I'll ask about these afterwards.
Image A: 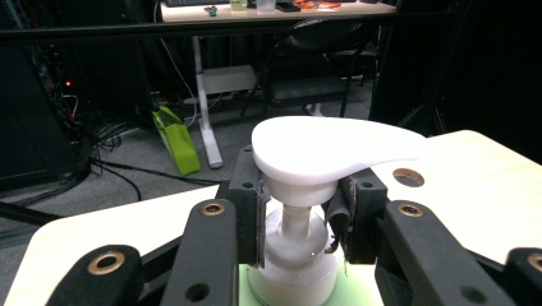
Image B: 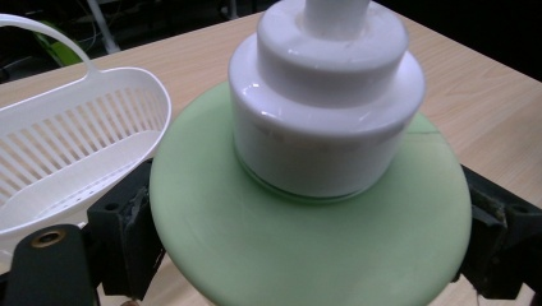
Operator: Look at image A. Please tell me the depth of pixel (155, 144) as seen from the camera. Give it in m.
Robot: Pixel (155, 144) sits 1.64 meters from the camera.
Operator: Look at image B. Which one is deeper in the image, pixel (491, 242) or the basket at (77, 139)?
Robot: Of the basket at (77, 139) and pixel (491, 242), the one with the larger depth is the basket at (77, 139).
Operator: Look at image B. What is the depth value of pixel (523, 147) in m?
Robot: In camera coordinates, pixel (523, 147) has a depth of 0.32 meters.
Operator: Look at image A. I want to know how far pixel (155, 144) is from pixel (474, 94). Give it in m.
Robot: Taking depth into account, pixel (155, 144) and pixel (474, 94) are 1.65 meters apart.
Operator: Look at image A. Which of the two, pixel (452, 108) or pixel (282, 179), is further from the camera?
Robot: Given pixel (452, 108) and pixel (282, 179), the farther one from the lens is pixel (452, 108).
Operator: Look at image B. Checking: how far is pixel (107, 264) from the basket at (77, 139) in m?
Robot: In the real scene, pixel (107, 264) and the basket at (77, 139) are separated by 0.22 meters, point to point.
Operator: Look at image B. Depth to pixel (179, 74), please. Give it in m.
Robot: Looking through the camera, pixel (179, 74) is about 0.39 meters away.
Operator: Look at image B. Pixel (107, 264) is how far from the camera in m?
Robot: Seen from the camera, pixel (107, 264) lies at a depth of 0.07 meters.
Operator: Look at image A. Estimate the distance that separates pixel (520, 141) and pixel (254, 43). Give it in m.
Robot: distance from pixel (520, 141) to pixel (254, 43) is roughly 1.50 meters
